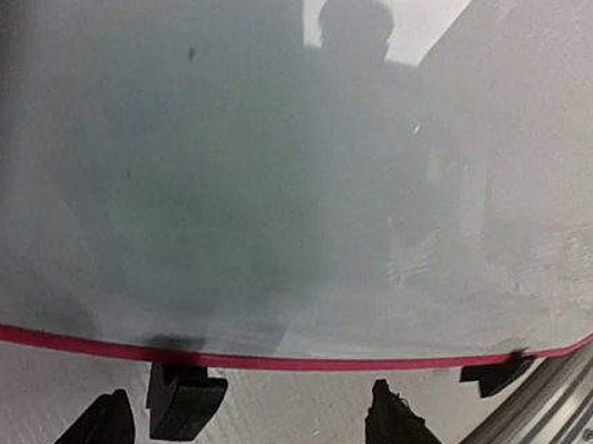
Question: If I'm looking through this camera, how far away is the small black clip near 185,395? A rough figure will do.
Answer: Approximately 4 inches.

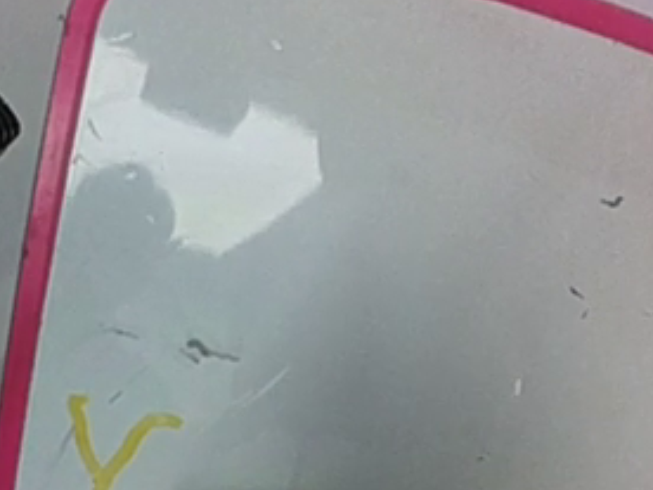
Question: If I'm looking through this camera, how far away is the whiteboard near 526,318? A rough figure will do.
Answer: Approximately 6 inches.

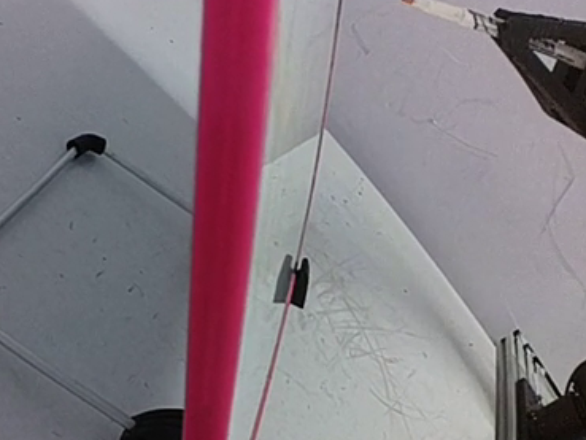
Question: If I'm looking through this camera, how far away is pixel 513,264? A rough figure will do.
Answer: Approximately 27 inches.

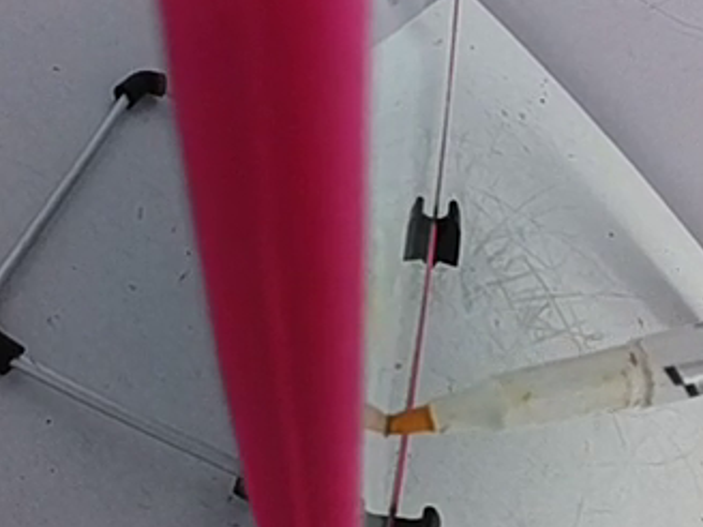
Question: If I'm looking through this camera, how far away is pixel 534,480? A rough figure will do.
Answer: Approximately 13 inches.

